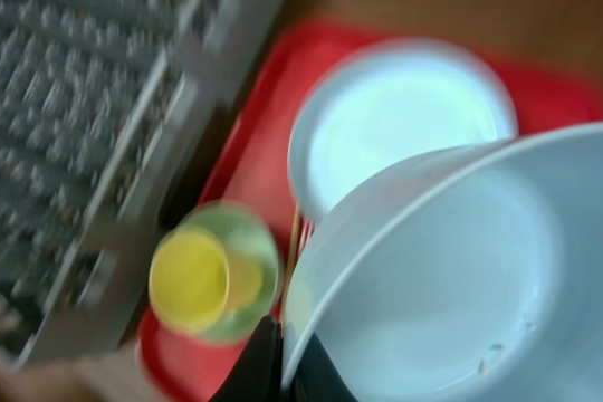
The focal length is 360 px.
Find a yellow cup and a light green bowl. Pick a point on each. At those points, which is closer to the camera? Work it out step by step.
Yellow cup: at (206, 278), depth ≈ 29.0 cm
Light green bowl: at (233, 225), depth ≈ 33.0 cm
Comparison: 29.0 < 33.0
Closer: yellow cup
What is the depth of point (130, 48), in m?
0.46
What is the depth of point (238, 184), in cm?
38.1
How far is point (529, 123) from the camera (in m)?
0.29
